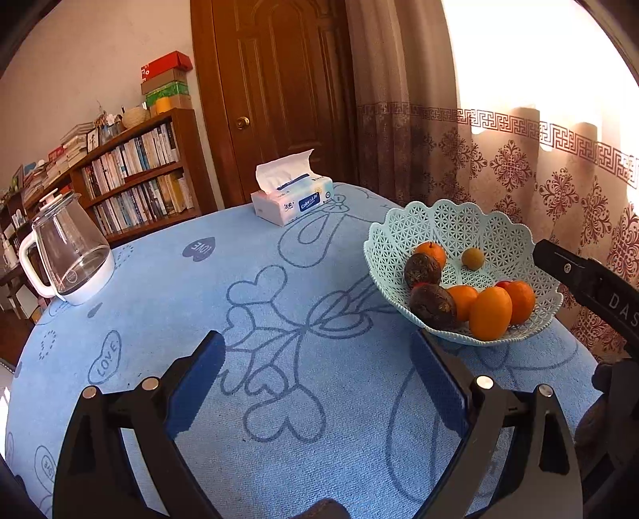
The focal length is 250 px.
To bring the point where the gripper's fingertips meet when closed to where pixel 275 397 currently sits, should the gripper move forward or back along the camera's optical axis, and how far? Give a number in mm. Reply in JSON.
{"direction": "forward", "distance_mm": 40}

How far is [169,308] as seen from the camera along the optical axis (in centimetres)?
26.6

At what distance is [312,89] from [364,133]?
0.408 meters

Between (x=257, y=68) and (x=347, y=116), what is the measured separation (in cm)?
55.1

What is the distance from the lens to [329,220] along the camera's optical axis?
1.292ft

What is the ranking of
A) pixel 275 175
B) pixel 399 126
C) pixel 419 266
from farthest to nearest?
pixel 399 126 > pixel 275 175 > pixel 419 266

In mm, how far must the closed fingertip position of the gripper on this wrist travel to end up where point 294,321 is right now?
109

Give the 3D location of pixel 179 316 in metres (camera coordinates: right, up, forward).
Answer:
(-0.163, -0.062, 0.252)

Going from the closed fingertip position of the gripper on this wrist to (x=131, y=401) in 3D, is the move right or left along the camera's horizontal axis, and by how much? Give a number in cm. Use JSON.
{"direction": "left", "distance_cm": 5.9}

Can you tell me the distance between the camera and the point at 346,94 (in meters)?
1.070

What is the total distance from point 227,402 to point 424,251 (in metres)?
0.240

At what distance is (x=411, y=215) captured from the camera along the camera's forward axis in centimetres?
28.9

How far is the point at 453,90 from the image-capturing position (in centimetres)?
61.0

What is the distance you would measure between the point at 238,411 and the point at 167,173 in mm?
1217

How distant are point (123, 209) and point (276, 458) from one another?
4.938ft

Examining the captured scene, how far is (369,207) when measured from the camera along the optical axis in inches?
16.54

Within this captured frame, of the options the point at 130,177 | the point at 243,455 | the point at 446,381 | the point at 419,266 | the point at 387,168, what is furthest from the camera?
the point at 130,177

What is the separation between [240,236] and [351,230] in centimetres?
18.1

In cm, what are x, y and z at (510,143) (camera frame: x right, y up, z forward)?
(51.8, 32.1, 44.5)

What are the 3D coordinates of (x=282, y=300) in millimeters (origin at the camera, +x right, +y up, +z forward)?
(-37, -39, 261)

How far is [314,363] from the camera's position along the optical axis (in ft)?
0.636

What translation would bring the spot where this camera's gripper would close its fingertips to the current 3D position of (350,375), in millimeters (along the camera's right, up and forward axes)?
(27, -55, 51)

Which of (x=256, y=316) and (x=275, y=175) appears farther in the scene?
(x=275, y=175)

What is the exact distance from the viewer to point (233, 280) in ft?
0.975

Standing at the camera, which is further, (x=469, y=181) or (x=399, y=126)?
(x=399, y=126)

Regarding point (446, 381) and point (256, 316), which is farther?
point (256, 316)

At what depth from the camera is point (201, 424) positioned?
0.150m
